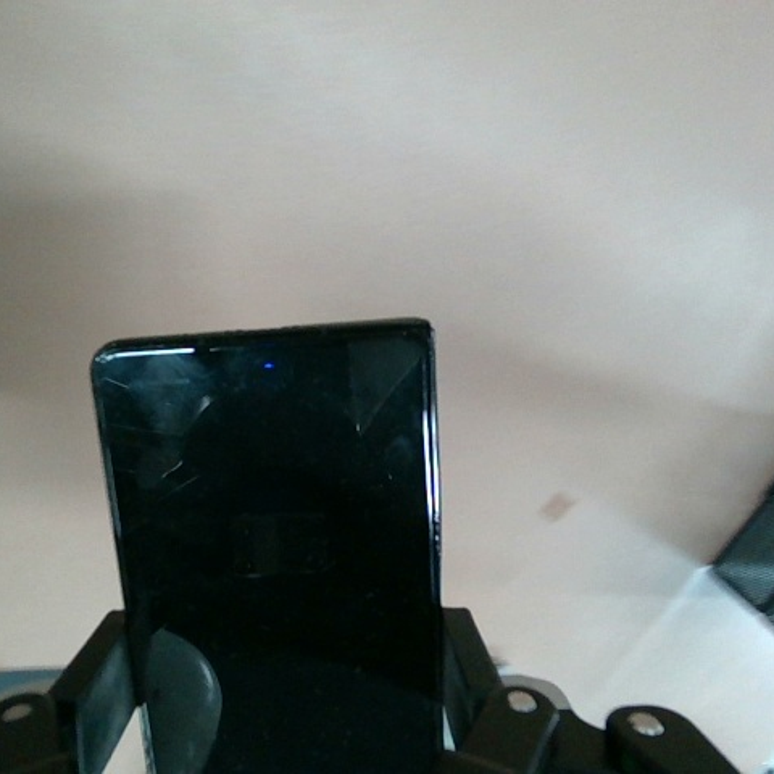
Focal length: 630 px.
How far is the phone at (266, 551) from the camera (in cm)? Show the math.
Actual size ≈ 7.1 cm
Edge pixels: (118, 558), (439, 545)
Apparent size = √((439 − 118)² + (558 − 545)²) = 321 px
Distance from the camera = focal length × actual size ÷ apparent size = 630 × 7.1 ÷ 321 = 13.9 cm
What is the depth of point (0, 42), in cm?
22.6
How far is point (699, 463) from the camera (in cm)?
54.9
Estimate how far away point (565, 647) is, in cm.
63.5
